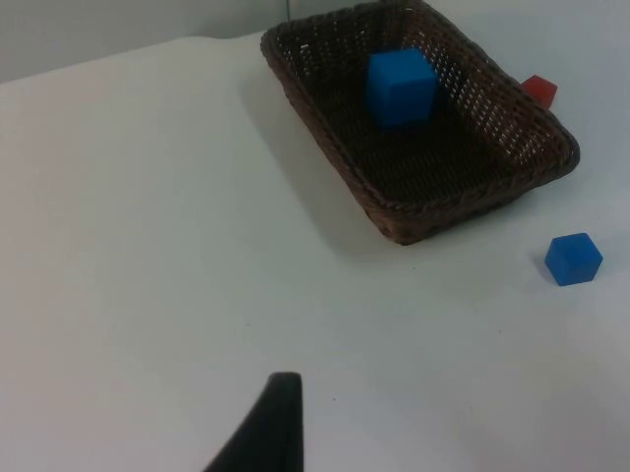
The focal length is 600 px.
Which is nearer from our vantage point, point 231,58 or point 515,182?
point 515,182

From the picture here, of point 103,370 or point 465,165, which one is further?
point 465,165

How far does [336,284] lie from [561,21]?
0.498 metres

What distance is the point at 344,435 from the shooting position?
0.409 m

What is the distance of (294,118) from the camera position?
633 millimetres

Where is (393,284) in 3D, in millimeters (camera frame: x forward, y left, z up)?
(491, -61, -30)

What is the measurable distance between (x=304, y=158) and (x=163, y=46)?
26.3 centimetres

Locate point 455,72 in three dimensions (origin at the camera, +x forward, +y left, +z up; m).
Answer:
(0.609, -0.137, 0.176)

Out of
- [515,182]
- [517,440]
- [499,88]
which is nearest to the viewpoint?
[517,440]

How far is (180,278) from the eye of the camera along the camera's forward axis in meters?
0.496

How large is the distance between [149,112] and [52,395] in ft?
1.067

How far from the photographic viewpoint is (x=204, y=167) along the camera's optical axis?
58.3 centimetres

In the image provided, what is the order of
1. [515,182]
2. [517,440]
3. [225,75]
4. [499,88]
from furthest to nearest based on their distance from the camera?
[225,75] → [499,88] → [515,182] → [517,440]

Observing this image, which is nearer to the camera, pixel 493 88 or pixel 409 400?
pixel 409 400

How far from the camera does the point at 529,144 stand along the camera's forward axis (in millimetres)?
537

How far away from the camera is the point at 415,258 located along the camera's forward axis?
1.671ft

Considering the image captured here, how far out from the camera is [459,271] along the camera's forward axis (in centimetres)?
50.0

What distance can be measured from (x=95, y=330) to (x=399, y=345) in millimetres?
231

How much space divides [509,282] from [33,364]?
0.370 meters

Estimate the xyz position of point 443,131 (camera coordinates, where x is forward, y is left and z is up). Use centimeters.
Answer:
(60.0, -12.4, 11.5)

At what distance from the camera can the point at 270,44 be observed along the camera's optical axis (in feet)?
1.942

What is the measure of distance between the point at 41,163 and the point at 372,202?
13.30 inches

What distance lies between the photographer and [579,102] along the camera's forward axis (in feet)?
2.122
